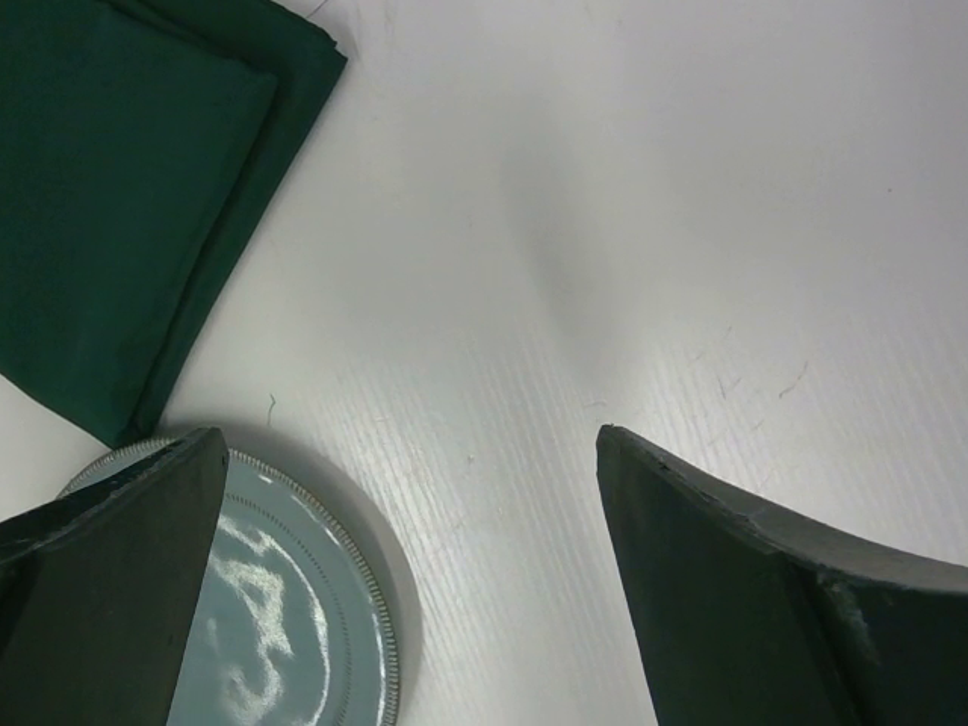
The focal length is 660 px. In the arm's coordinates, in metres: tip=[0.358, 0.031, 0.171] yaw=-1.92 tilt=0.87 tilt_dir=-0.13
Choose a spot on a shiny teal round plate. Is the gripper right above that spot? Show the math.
Shiny teal round plate: at (291, 661)
Going straight down, the gripper lands at: (499, 385)
Offset right in the image ≈ -0.107 m
Offset up in the image ≈ -0.145 m
Image right, in the arm's axes = (cos(yaw), sin(yaw)) = (cos(-1.92), sin(-1.92)) = (-0.342, -0.940)
Image up, in the arm's axes = (-sin(yaw), cos(yaw)) = (0.940, -0.342)
Move = offset right · image right + offset up · image up = -0.107 · (-0.342, -0.940) + (-0.145) · (0.940, -0.342) = (-0.100, 0.150) m
New position = tip + move = (0.358, 0.031) + (-0.100, 0.150) = (0.258, 0.181) m
Length of the move = √((-0.100)² + 0.150²) = 0.180 m
Lined up (within 0.02 m)? 0.180 ≥ 0.02, so no
